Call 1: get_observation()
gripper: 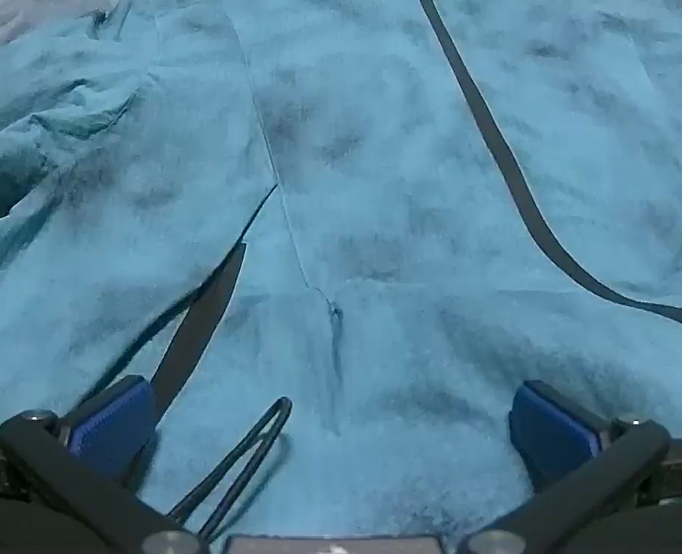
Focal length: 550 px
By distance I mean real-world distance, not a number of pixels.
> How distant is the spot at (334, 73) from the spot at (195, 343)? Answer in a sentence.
Measured point to point, the spot at (195, 343) and the spot at (334, 73) are 0.249 meters apart.
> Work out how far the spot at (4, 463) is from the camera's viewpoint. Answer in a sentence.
From the viewpoint of this photo, the spot at (4, 463) is 0.084 meters away.
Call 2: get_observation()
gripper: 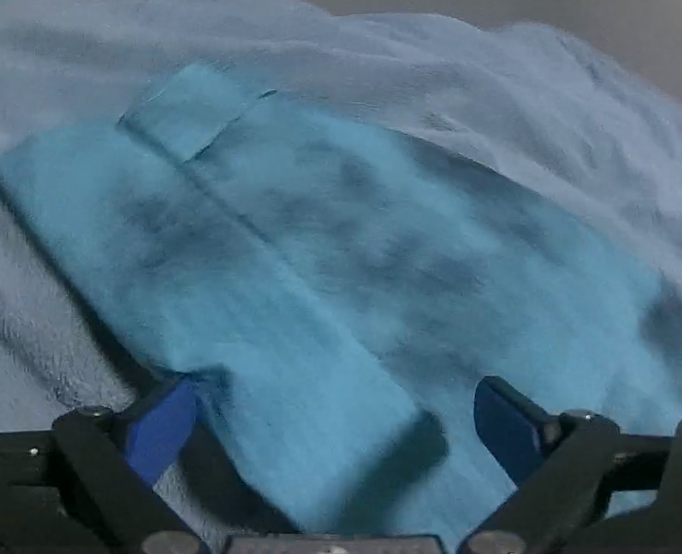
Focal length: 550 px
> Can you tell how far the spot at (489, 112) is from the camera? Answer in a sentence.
From where the picture was taken, the spot at (489, 112) is about 0.438 meters away.
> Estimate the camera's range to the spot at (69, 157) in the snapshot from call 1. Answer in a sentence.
The distance between the lens and the spot at (69, 157) in the snapshot from call 1 is 0.329 meters.
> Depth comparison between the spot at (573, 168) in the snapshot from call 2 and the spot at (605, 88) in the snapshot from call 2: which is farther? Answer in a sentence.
As for the spot at (573, 168) in the snapshot from call 2 and the spot at (605, 88) in the snapshot from call 2, the farther away is the spot at (605, 88) in the snapshot from call 2.
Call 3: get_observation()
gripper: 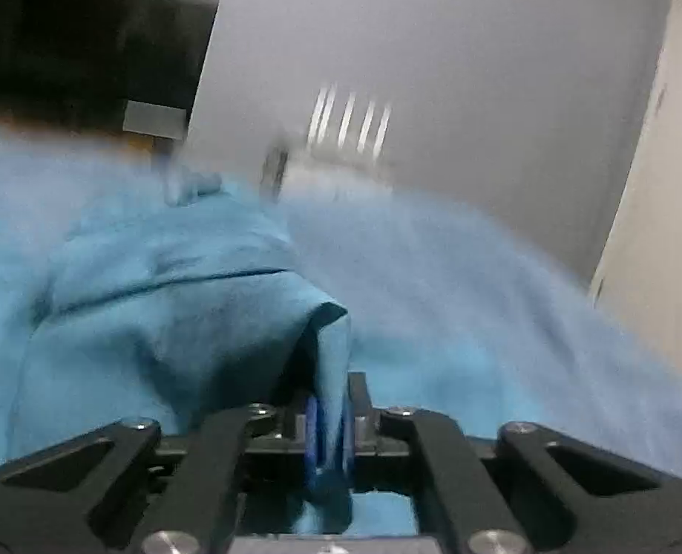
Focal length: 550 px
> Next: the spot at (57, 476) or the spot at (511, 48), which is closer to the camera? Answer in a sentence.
Of the spot at (57, 476) and the spot at (511, 48), the camera is closer to the spot at (57, 476).
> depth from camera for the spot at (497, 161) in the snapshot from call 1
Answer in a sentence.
The image puts the spot at (497, 161) in the snapshot from call 1 at a depth of 0.340 meters.
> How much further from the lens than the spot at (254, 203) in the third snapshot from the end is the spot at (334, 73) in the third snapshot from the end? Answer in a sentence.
The spot at (334, 73) in the third snapshot from the end is more remote from the camera than the spot at (254, 203) in the third snapshot from the end by 0.082 meters.
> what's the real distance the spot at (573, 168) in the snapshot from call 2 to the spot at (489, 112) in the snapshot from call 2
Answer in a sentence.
The Euclidean distance from the spot at (573, 168) in the snapshot from call 2 to the spot at (489, 112) in the snapshot from call 2 measures 0.100 meters.
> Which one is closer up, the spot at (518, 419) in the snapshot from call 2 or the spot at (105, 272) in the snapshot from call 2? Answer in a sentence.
From the camera's viewpoint, the closer of the spot at (518, 419) in the snapshot from call 2 and the spot at (105, 272) in the snapshot from call 2 is the spot at (518, 419) in the snapshot from call 2.
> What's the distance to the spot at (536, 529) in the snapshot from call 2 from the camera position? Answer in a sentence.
The spot at (536, 529) in the snapshot from call 2 lies at roughly 0.066 meters from the camera.
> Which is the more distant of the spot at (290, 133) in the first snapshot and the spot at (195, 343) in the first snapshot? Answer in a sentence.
Between the spot at (290, 133) in the first snapshot and the spot at (195, 343) in the first snapshot, the greater distance from the camera belongs to the spot at (290, 133) in the first snapshot.
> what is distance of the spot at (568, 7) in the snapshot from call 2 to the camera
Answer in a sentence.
The camera sees the spot at (568, 7) in the snapshot from call 2 at a depth of 1.877 meters.
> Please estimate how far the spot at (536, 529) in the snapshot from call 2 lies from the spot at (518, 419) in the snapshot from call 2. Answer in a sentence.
The spot at (536, 529) in the snapshot from call 2 and the spot at (518, 419) in the snapshot from call 2 sit about 0.063 meters from each other.
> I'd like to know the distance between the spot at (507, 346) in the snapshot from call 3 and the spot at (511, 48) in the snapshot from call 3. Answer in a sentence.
distance from the spot at (507, 346) in the snapshot from call 3 to the spot at (511, 48) in the snapshot from call 3 is roughly 1.834 meters
